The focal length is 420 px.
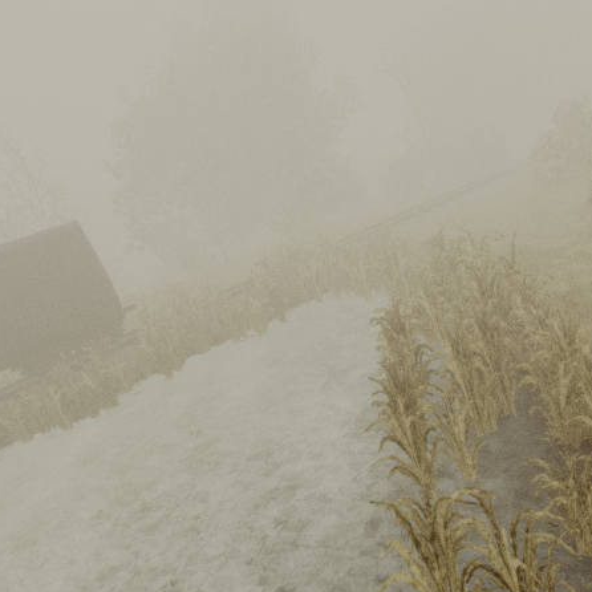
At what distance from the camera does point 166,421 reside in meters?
11.2

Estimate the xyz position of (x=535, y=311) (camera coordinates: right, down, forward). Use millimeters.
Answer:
(3835, 250, 6598)

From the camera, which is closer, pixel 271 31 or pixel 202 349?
pixel 202 349

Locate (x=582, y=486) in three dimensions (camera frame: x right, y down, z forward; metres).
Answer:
(2.69, 1.79, 3.82)

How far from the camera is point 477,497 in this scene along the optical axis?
3.26 meters

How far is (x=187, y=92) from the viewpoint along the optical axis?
27.1 meters

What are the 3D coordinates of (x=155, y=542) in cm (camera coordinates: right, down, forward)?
(-226, 401, 690)

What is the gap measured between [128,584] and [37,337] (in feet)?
36.7

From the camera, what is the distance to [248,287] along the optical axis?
53.0ft

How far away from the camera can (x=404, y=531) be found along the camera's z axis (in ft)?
17.1

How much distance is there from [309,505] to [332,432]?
5.72 ft

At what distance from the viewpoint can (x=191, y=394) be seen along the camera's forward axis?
12.3 meters

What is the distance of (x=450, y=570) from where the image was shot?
334 cm

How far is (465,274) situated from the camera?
31.5 ft

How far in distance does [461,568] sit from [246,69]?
27263 millimetres

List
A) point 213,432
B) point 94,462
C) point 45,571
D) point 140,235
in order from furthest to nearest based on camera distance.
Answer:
point 140,235
point 94,462
point 213,432
point 45,571

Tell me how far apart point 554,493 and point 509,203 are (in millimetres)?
15930

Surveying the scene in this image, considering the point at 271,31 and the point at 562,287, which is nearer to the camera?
the point at 562,287

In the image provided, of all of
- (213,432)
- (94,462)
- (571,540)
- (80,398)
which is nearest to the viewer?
(571,540)

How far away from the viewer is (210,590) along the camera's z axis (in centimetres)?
557

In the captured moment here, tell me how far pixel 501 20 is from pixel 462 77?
6.25 meters

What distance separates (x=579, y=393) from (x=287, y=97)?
24515mm

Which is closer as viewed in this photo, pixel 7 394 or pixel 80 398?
pixel 80 398
